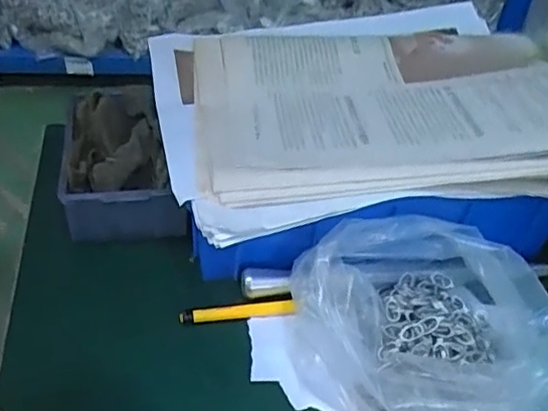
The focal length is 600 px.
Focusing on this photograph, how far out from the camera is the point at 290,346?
404 millimetres

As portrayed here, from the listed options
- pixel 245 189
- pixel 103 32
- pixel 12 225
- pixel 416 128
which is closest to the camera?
pixel 245 189

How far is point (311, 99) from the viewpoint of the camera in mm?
429

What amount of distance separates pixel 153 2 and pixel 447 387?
1851mm

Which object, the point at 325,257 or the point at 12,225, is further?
the point at 12,225

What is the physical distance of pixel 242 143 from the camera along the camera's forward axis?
15.34 inches

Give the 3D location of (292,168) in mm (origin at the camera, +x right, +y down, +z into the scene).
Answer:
(11, -23, 373)

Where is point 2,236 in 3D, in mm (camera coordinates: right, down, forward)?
(-691, 79, 1503)

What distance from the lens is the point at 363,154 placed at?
38.6 centimetres

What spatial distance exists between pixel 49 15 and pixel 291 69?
81.40 inches

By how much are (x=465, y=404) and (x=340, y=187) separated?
150mm

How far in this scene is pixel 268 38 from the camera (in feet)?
1.646

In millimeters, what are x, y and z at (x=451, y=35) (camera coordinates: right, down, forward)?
(149, -143, 521)

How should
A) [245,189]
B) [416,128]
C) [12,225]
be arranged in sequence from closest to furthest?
[245,189], [416,128], [12,225]

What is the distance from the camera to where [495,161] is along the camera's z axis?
38.3 cm

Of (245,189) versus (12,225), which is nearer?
(245,189)

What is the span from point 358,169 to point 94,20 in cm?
198.0

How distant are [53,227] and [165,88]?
131 mm

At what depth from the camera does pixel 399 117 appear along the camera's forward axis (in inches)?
16.39

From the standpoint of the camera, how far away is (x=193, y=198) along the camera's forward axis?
368 millimetres

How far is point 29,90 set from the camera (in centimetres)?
238.0

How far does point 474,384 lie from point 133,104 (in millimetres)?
352

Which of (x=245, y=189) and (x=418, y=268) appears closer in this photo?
(x=245, y=189)
